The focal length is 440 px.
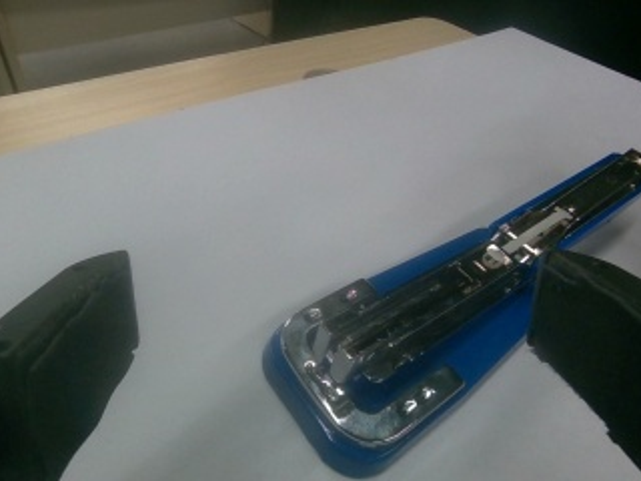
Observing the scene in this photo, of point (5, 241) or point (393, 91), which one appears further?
point (393, 91)

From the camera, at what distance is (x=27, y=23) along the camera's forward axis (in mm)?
1080

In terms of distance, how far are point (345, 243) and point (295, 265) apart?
0.029 metres

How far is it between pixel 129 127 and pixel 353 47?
0.272 m

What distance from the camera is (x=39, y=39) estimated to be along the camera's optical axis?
3.678 ft

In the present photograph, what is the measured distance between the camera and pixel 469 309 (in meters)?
0.159

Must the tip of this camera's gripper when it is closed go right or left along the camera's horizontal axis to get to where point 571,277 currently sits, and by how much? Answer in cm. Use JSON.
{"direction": "right", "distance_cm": 4.4}

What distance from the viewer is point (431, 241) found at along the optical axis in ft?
0.717

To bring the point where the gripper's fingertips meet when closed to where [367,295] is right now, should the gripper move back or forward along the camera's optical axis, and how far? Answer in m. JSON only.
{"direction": "forward", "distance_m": 0.051}

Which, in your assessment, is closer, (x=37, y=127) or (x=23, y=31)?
(x=37, y=127)

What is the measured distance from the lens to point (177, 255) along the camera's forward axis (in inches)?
7.22

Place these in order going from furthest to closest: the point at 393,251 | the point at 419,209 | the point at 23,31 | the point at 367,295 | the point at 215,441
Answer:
the point at 23,31 → the point at 419,209 → the point at 393,251 → the point at 367,295 → the point at 215,441

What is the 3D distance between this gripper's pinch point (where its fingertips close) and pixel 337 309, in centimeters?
4.8

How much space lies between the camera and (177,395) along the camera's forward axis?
142 millimetres

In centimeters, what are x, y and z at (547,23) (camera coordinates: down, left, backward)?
(-32.3, -33.6, -66.6)

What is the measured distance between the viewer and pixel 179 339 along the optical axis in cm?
15.6

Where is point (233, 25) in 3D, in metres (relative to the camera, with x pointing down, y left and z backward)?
(-0.767, 0.311, -1.515)

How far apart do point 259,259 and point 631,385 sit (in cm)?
14.2

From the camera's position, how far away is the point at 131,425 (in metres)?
0.132

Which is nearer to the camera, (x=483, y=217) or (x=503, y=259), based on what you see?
(x=503, y=259)

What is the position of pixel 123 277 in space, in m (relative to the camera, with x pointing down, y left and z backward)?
(0.007, 0.038, -0.080)

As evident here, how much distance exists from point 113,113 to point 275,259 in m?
0.181

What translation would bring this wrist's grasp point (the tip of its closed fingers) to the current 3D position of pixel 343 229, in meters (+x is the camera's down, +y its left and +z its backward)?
(-0.012, -0.009, -0.101)

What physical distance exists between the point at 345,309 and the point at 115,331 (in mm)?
93

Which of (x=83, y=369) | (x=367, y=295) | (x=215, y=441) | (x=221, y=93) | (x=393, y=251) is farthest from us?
(x=221, y=93)

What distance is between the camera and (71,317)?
0.065m

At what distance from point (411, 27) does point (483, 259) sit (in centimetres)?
41.7
